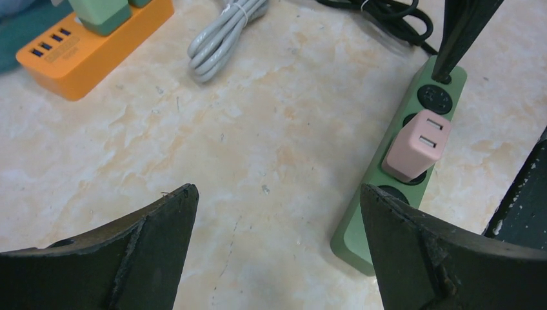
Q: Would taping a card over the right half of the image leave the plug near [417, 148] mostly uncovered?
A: No
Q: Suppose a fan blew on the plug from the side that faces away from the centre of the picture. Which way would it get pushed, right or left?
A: Left
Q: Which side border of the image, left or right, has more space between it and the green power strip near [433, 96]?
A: Left
